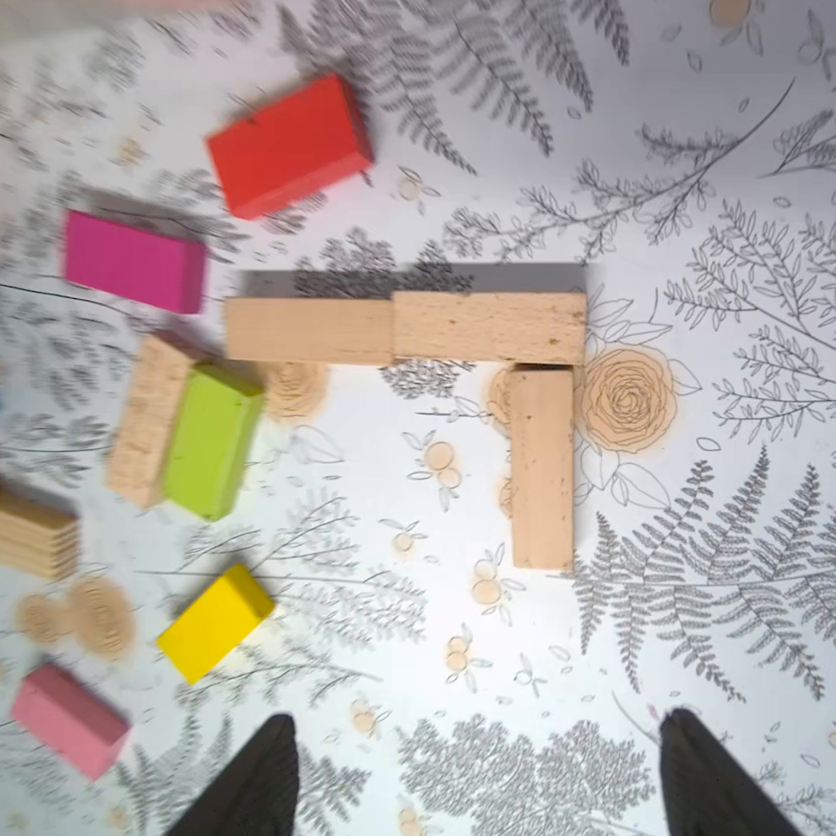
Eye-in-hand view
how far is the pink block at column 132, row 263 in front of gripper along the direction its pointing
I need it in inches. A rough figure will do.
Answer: 7 in
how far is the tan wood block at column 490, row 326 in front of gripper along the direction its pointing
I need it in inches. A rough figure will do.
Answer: 5 in
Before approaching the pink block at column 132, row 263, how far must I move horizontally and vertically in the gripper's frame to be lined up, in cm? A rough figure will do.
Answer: left by 15 cm / up by 5 cm
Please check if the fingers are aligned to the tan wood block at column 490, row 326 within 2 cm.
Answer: no
